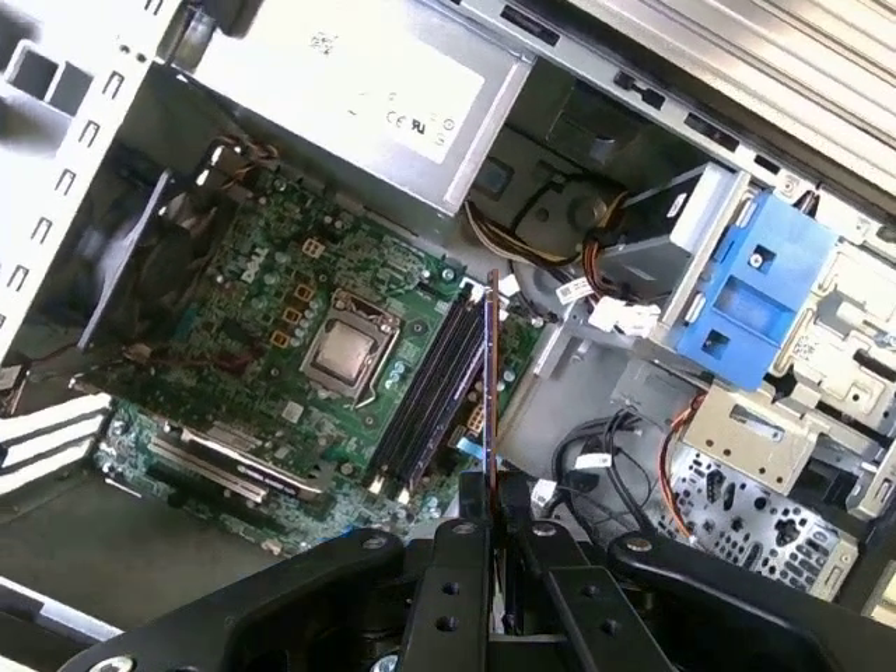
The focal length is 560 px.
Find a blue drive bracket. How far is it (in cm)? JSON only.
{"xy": [763, 269], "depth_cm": 24.9}
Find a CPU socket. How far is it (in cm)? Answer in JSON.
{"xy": [356, 336], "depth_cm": 38.8}
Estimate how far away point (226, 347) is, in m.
0.389
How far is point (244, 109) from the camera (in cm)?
24.8
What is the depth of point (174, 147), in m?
0.276
